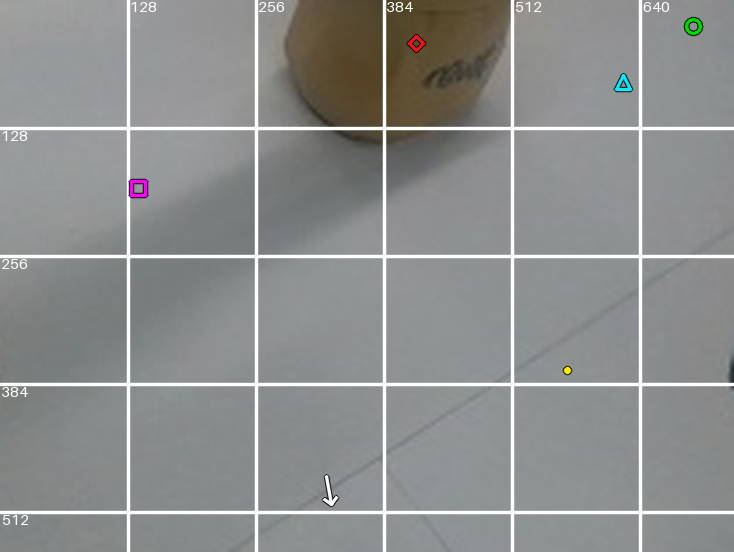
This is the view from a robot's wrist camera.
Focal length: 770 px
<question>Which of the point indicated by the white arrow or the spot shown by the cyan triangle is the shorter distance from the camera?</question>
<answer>The point indicated by the white arrow.</answer>
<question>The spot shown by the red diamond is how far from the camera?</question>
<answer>Roughly 0.265 metres.</answer>
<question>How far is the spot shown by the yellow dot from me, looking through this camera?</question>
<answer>Roughly 0.258 metres.</answer>
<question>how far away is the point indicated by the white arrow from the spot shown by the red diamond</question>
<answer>Roughly 0.155 metres.</answer>
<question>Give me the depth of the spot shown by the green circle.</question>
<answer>Roughly 0.402 metres.</answer>
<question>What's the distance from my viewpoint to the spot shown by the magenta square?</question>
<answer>Roughly 0.265 metres.</answer>
